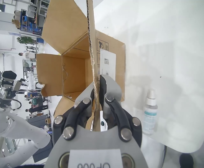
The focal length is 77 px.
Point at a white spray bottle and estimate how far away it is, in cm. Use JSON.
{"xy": [150, 111], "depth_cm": 22.1}
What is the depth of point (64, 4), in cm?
15.0
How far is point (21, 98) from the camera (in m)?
4.873
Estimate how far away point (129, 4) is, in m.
0.270
